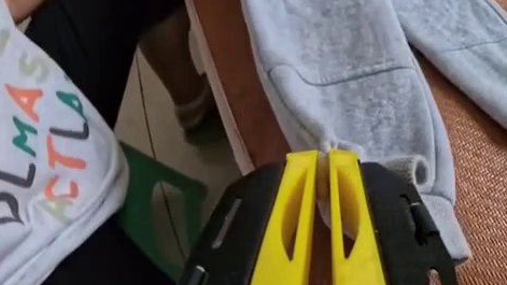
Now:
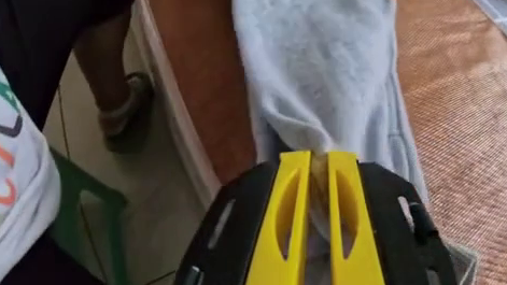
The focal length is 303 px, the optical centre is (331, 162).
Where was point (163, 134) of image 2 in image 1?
hidden
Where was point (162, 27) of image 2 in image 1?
[204, 22]
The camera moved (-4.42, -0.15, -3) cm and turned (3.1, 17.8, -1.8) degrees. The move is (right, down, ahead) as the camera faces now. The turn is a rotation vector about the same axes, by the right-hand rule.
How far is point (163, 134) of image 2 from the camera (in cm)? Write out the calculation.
Same point in image 1: hidden, so can't triangulate
Depth ~ 79.6 cm
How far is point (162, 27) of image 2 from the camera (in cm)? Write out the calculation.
Same point in image 1: (204, 22)
Lens distortion: too large to triangulate
Depth ~ 30.8 cm
